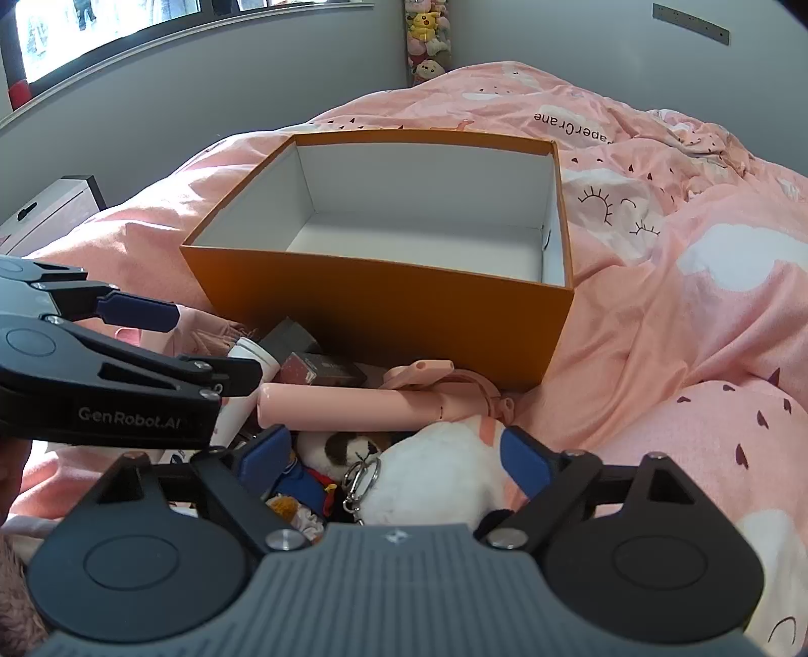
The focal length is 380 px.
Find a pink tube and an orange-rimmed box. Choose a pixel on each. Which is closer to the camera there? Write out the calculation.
Pink tube: at (298, 407), depth ≈ 21.3 cm
Orange-rimmed box: at (405, 247), depth ≈ 41.3 cm
Compare the depths: 21.3 < 41.3
Closer to the camera: pink tube
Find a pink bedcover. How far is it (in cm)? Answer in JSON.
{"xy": [683, 349], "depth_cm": 24.3}
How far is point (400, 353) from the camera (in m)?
0.292
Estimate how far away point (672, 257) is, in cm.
32.4
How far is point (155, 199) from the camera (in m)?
0.327
